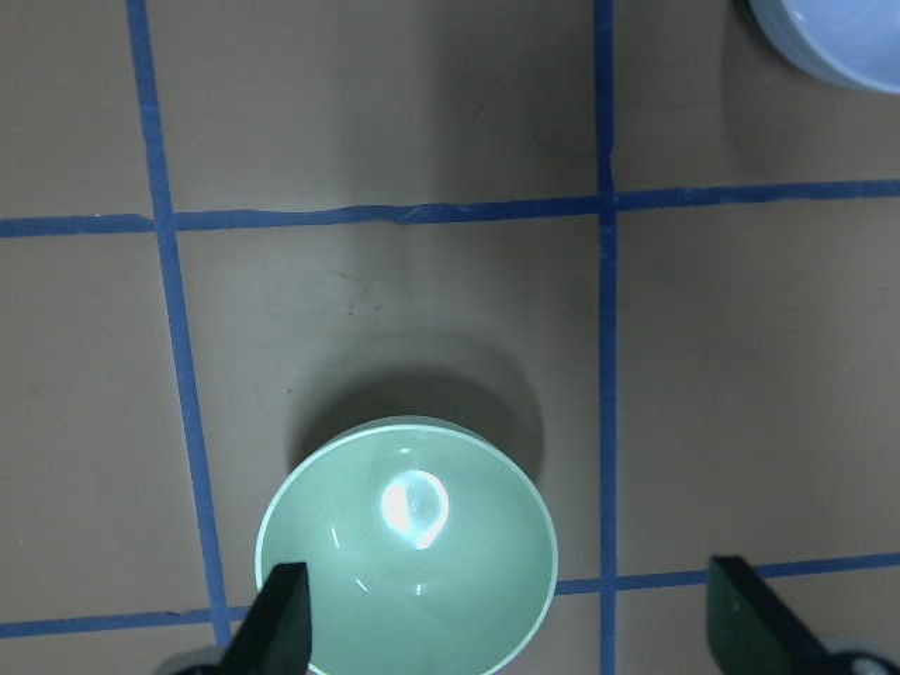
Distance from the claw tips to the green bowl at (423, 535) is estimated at 23.7 centimeters.
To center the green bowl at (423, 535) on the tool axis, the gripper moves 3.2 centimeters left and 8.4 centimeters down.
